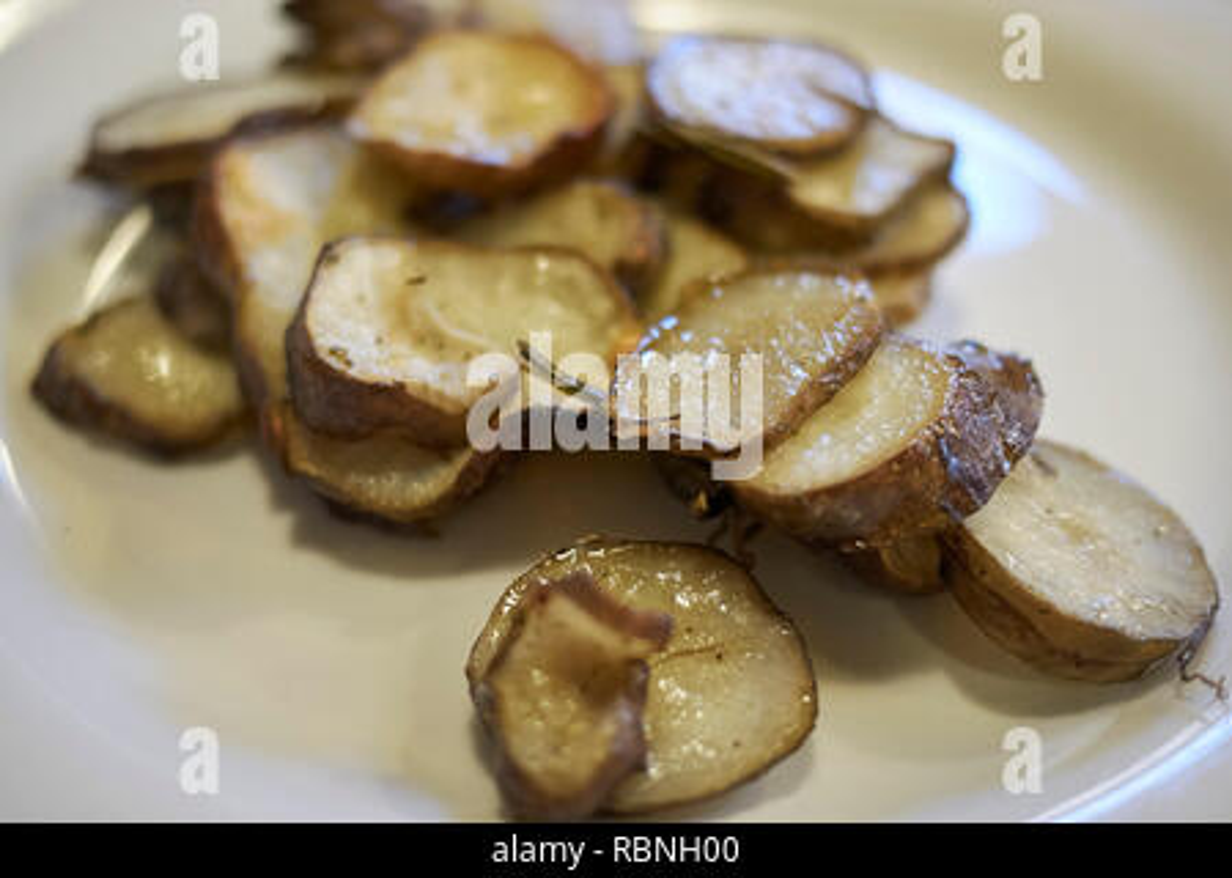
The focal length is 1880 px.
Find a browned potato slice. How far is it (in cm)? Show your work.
Location: (270, 289)
Opposite edges: (256, 138), (385, 519)
Span in pixels = sqrt((385 - 256)^2 + (519 - 138)^2) = 402 px
Physical span: about 5.2 cm
Distance from the camera = focal length * physical span / span in pixels = 1880 * 5.2 / 402 = 24.3 cm
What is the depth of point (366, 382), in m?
0.220
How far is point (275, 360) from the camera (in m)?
0.235
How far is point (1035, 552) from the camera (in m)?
0.215
